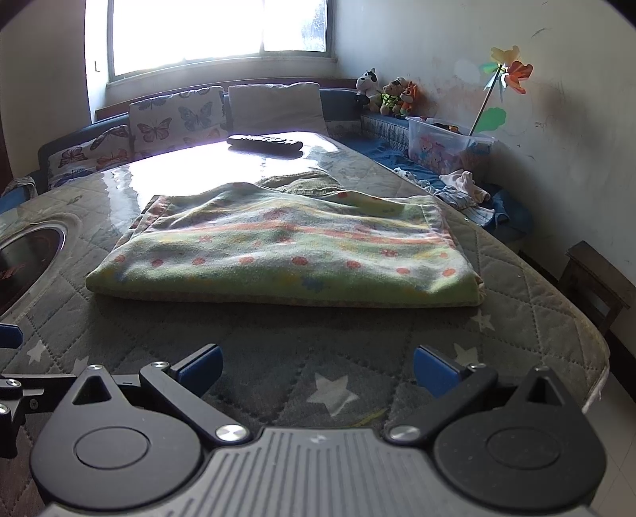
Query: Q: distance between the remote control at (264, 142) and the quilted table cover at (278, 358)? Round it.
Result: ~46 centimetres
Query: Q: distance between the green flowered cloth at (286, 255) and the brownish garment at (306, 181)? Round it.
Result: ~16 centimetres
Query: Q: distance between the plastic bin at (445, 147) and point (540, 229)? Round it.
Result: ~61 centimetres
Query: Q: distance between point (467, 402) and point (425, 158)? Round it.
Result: ~156 centimetres
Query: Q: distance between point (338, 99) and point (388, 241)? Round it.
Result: ~199 centimetres
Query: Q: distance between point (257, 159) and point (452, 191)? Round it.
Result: ~89 centimetres
